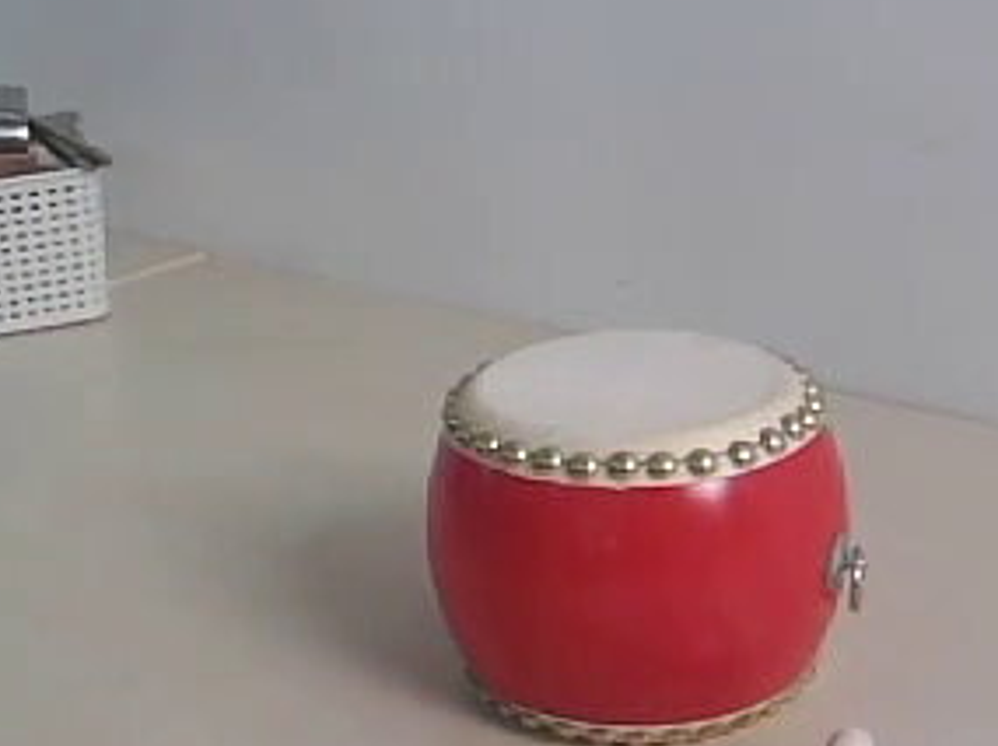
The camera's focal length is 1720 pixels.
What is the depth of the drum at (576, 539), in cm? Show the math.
Real span ≈ 13.4 cm
Endpoints: (428, 539), (849, 539)
Span in pixels = 849 - 428 = 421 px
Distance from the camera = focal length × real span / span in pixels = 1720 × 13.4 / 421 = 54.7 cm
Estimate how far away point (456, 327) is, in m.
0.978
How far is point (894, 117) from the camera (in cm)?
76.4
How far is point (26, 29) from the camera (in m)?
1.233
